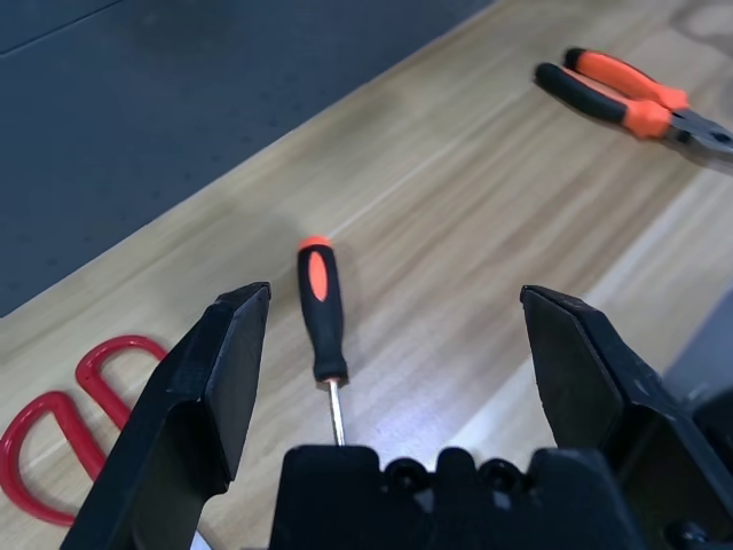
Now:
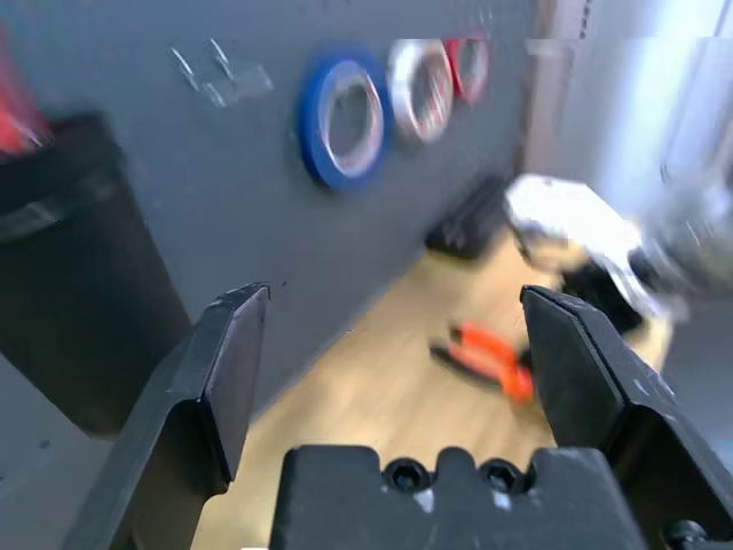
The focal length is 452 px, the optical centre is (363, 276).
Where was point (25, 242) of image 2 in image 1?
out of view
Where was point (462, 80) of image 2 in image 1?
out of view
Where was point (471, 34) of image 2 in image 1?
out of view
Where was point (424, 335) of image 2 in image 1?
[527, 53]
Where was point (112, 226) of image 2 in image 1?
out of view
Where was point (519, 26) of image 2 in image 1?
out of view
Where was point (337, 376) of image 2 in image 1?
[410, 85]
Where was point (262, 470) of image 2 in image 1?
[312, 167]
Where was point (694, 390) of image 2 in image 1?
out of view
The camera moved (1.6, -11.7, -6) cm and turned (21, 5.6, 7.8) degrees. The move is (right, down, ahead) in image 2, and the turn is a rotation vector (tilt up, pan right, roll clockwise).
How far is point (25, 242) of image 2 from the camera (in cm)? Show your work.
Match in image 1: out of view, so can't triangulate
Estimated depth ~ 13.8 cm
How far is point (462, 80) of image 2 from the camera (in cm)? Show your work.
Match in image 1: out of view, so can't triangulate
Estimated depth ~ 52.3 cm
